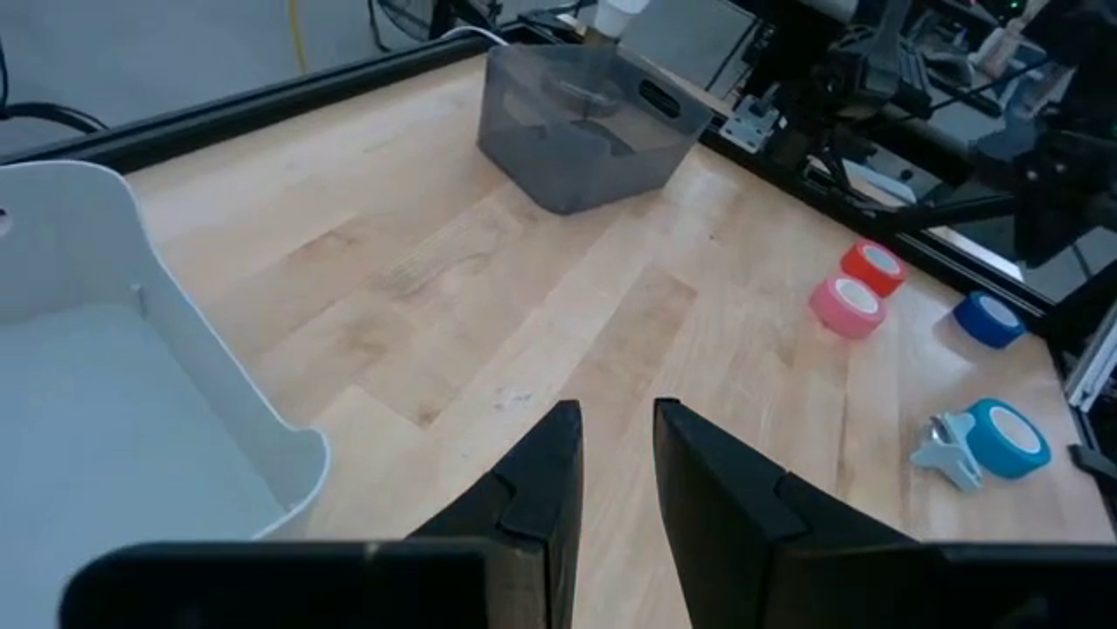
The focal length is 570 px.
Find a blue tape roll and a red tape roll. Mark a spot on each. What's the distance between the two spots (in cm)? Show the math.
Blue tape roll: at (1006, 442), depth ≈ 42.8 cm
Red tape roll: at (870, 262), depth ≈ 55.9 cm
Offset in the image plane ≈ 15.4 cm
Depth offset = 55.9 − 42.8 = 13.1 cm
Total distance = √(offset in the image plane² + depth offset²) = √(15.4² + 13.1²) = 20.2 cm
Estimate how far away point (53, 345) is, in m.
0.26
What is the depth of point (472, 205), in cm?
44.8
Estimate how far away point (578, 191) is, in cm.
46.0
